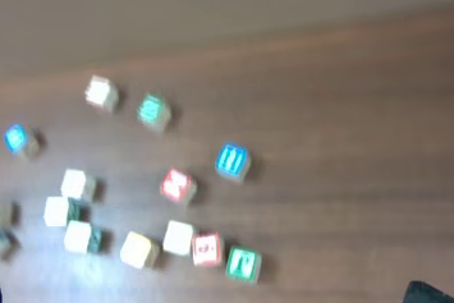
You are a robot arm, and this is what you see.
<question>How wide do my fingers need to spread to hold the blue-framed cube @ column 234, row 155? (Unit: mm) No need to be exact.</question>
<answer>39 millimeters wide.</answer>
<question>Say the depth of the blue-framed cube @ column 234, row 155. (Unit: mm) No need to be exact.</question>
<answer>Approximately 483 millimeters.</answer>
